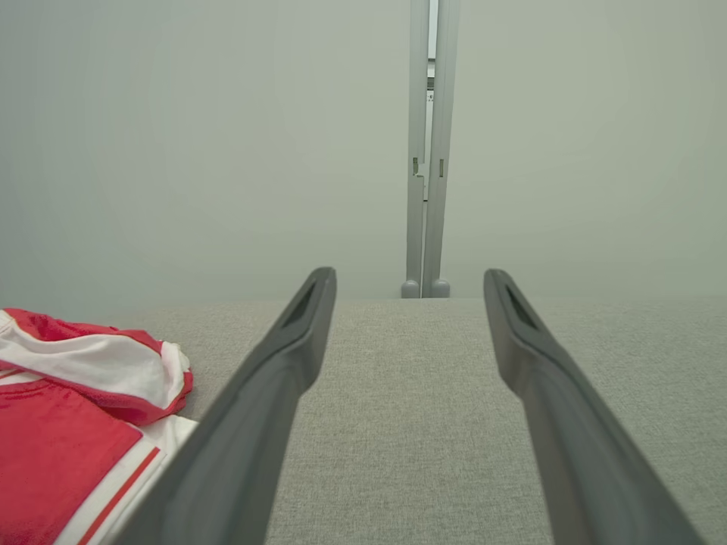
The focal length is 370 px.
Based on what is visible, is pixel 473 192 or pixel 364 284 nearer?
pixel 473 192

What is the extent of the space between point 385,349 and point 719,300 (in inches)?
19.09

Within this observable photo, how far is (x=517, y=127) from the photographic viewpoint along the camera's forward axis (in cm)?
67.0

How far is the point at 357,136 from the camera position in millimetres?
686

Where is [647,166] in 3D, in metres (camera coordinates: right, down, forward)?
(0.585, -0.220, 0.692)

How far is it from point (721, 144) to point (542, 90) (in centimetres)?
41.6

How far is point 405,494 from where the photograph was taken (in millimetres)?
235

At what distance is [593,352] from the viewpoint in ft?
1.140

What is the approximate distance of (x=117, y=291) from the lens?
32.26 inches

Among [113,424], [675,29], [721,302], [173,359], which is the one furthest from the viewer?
[675,29]

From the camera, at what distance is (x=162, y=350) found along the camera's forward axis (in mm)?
317

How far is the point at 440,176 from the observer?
0.716m

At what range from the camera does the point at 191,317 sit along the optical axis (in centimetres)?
46.3

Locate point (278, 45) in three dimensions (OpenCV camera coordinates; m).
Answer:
(-0.144, -0.388, 0.623)

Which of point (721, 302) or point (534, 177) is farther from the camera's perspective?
point (534, 177)

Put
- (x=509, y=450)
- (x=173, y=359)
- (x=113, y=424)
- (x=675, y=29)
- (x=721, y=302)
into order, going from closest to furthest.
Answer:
1. (x=113, y=424)
2. (x=509, y=450)
3. (x=173, y=359)
4. (x=721, y=302)
5. (x=675, y=29)

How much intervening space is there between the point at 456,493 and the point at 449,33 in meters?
0.679

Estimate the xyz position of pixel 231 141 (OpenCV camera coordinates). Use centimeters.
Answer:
(-24.1, -24.1, 69.1)

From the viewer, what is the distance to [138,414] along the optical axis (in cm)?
25.8

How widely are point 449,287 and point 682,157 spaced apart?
55.6cm

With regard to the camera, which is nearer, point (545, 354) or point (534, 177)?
point (545, 354)

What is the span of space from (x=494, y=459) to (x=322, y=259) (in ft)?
1.918

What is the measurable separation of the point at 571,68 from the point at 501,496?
0.714 meters
